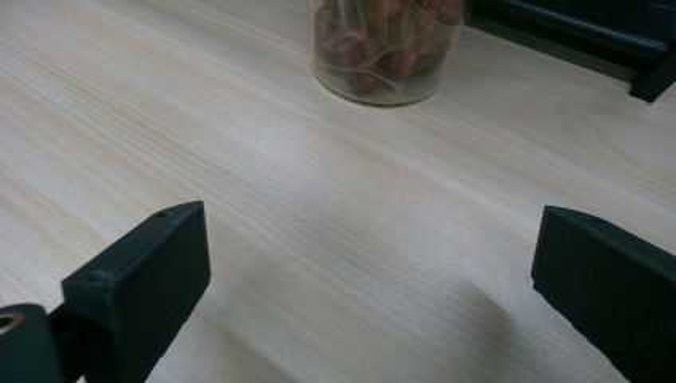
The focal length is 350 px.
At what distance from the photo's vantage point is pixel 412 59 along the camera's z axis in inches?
5.20

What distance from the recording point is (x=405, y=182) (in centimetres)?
12.8

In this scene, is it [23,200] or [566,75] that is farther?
[566,75]

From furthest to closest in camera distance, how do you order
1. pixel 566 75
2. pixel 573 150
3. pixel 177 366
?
pixel 566 75 → pixel 573 150 → pixel 177 366

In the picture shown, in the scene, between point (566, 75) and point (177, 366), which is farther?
point (566, 75)

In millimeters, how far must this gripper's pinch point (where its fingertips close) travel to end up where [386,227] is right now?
11

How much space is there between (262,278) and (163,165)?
0.199ft

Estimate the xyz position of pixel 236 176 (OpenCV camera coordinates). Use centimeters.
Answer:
(-3.7, -0.5, 12.8)

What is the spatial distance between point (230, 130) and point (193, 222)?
7.5 cm

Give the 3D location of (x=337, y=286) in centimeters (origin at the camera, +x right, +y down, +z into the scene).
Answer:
(0.0, 3.0, 10.7)

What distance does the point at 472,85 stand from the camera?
15.9 cm

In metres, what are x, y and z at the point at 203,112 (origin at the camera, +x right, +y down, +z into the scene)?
(-0.056, -0.033, 0.145)

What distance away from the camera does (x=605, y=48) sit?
16.1cm

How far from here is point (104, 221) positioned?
117mm

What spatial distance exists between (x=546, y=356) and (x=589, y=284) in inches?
1.53

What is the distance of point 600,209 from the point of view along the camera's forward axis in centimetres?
12.5

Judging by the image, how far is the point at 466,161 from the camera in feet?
0.441

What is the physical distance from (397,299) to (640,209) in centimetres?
9.8

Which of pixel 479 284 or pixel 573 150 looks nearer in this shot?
pixel 479 284

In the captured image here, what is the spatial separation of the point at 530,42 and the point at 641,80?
0.169 ft

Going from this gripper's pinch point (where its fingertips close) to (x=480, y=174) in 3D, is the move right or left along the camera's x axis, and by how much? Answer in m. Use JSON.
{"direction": "right", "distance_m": 0.046}

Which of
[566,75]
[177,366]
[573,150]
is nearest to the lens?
[177,366]

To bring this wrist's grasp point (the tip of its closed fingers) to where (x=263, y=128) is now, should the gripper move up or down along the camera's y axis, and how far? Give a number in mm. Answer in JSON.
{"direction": "up", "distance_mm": 32}

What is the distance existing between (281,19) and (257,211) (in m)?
0.115

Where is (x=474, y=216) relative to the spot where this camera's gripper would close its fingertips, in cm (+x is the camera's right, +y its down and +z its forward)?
(3.9, 0.2, 0.9)

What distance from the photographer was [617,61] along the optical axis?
0.163 meters

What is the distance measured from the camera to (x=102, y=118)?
142 mm
